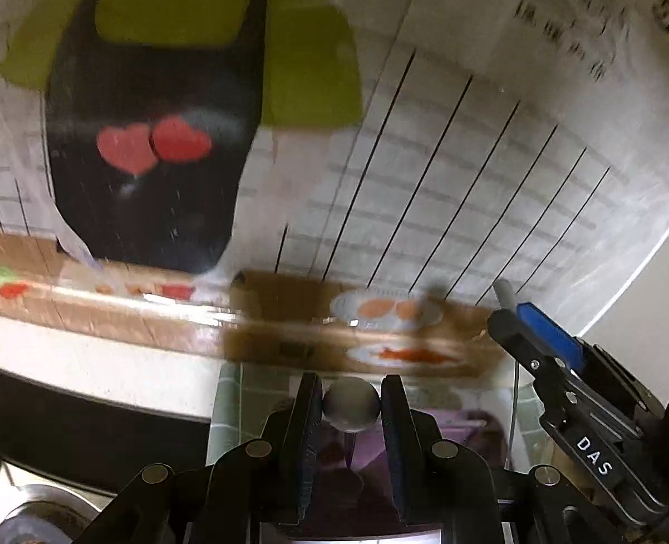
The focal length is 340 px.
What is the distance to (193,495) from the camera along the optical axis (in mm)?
61

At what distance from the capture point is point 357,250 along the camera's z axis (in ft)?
0.89

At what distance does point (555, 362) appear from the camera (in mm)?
139

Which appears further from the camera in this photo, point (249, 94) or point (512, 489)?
point (249, 94)

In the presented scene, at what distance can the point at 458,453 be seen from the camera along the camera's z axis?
71 mm

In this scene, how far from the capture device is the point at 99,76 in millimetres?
153

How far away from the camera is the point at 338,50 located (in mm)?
168

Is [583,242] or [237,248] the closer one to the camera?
[237,248]

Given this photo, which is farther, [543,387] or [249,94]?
[249,94]

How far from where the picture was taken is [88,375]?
267 mm

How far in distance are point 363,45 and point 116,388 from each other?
346 millimetres

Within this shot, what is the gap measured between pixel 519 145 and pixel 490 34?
0.284 ft

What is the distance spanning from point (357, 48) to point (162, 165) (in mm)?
146

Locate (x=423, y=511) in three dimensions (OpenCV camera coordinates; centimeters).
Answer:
(1.9, 5.2, 6.0)

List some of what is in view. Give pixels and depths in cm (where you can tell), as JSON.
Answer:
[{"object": "purple utensil holder", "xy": [453, 431], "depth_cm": 23.2}, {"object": "cartoon-decorated tiled wall", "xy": [403, 167], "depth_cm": 22.4}, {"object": "metal utensil", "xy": [350, 406], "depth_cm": 11.4}, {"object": "gas stove burner", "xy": [22, 540]}]

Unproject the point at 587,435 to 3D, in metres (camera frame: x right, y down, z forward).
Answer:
(0.103, 0.065, 0.100)

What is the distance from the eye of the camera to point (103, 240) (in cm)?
23.9

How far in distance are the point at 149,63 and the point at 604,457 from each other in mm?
305
